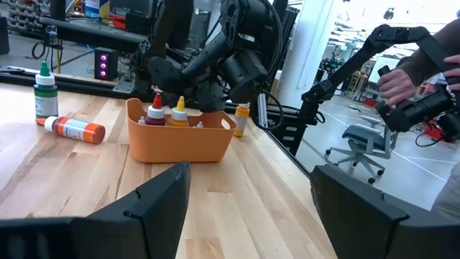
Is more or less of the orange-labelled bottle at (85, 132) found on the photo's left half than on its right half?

More

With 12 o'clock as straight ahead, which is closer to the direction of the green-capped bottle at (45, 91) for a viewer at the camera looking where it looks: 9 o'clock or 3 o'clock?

9 o'clock

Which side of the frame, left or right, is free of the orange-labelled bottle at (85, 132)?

Right

